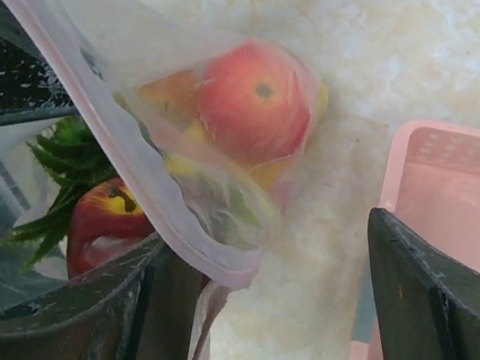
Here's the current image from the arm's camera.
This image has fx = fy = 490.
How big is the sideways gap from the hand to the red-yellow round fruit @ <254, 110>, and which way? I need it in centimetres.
That's 2.1 centimetres to the left.
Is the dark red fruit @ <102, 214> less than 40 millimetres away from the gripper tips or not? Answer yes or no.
No
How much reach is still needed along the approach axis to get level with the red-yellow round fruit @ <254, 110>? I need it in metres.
Roughly 0.116 metres ahead of the tips.
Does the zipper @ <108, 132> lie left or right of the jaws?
The zipper @ <108, 132>? left.
